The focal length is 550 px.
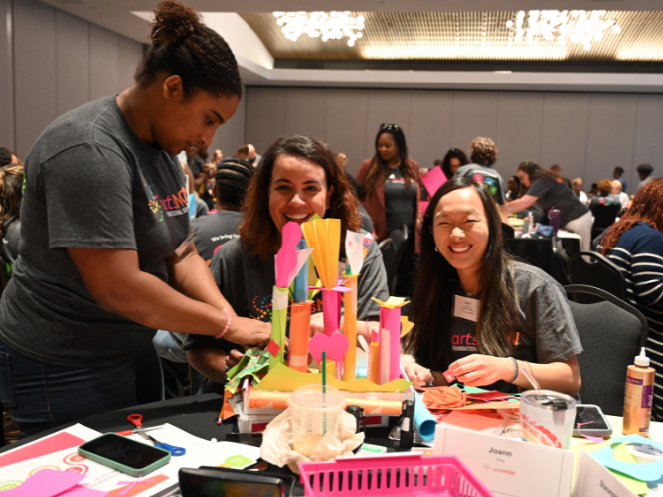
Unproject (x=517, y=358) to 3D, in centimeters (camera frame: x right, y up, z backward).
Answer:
(57, -33, -166)

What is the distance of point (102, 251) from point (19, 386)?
47cm

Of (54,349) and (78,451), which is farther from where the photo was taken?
(54,349)

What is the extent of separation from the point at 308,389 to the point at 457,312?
77 centimetres

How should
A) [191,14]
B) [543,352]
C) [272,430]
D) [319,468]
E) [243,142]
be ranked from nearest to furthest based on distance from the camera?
[319,468] < [272,430] < [191,14] < [543,352] < [243,142]

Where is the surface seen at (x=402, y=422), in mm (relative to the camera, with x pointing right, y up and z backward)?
(150, -369, -1159)

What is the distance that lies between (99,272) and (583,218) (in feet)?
19.2

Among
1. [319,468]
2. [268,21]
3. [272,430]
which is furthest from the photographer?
[268,21]

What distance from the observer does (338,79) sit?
1198cm

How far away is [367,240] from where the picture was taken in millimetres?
1280

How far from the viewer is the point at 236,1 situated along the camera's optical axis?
6.03 meters

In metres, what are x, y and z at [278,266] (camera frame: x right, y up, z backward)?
(-0.12, -0.04, -1.21)

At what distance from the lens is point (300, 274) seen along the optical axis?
4.33ft

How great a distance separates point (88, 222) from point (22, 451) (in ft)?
1.58

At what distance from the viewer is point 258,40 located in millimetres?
11821

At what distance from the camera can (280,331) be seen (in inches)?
49.1

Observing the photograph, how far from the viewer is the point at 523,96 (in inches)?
481

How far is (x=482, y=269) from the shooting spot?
5.65 feet

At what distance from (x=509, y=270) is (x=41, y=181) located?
1311mm

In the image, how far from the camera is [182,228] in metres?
1.50

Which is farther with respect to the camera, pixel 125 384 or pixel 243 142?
pixel 243 142

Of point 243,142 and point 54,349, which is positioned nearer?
point 54,349

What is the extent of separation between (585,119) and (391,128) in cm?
915
